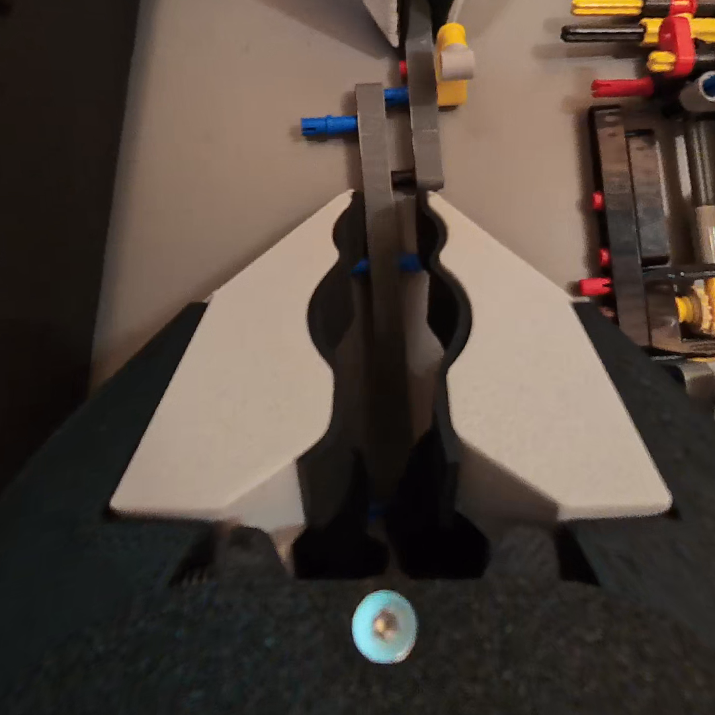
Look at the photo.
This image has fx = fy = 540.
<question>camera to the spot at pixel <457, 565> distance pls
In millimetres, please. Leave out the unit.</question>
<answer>156</answer>
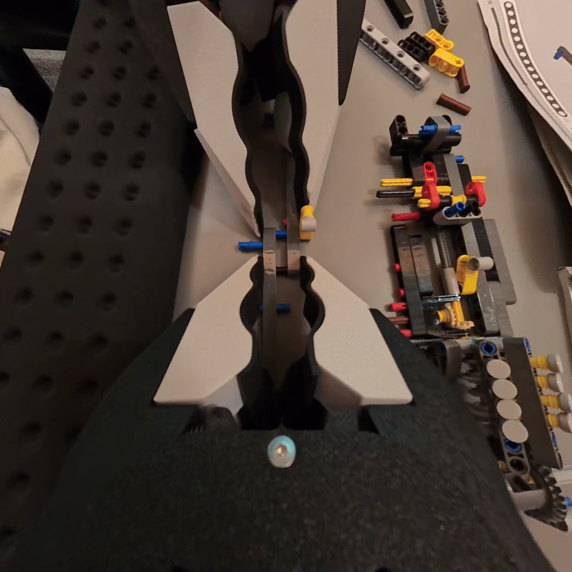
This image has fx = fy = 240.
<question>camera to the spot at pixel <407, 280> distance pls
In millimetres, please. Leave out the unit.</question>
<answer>144</answer>
